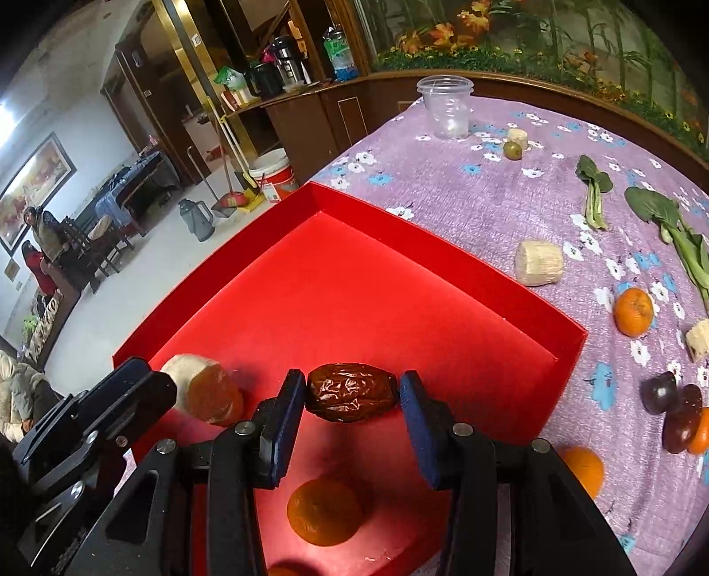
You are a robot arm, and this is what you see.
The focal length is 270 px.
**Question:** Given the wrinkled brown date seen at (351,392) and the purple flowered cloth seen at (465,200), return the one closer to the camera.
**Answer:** Closer: the wrinkled brown date

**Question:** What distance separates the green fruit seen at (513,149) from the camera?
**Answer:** I'd say 23.6 centimetres.

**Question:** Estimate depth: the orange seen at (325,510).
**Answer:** It's roughly 9.1 centimetres from the lens.

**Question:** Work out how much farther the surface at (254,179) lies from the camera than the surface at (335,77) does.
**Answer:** The surface at (254,179) is 74.8 centimetres farther back.

